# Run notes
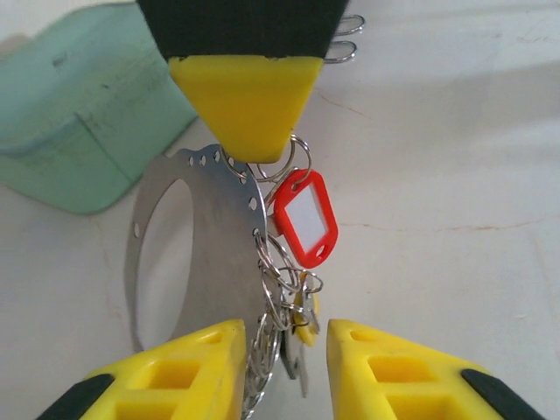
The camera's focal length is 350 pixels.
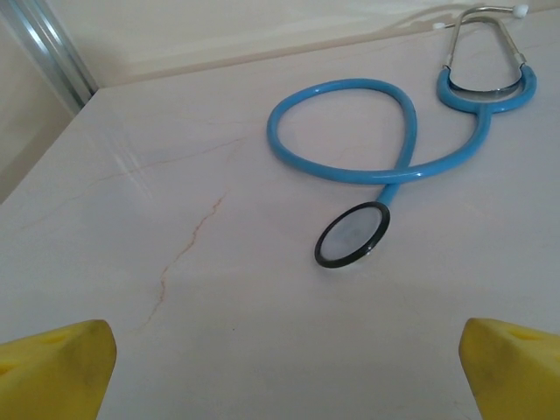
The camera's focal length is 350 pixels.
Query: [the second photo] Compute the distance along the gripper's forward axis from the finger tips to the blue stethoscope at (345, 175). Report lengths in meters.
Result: 0.136
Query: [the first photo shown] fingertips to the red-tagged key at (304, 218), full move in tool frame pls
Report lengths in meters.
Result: right: 0.006, up: 0.017, forward: 0.038
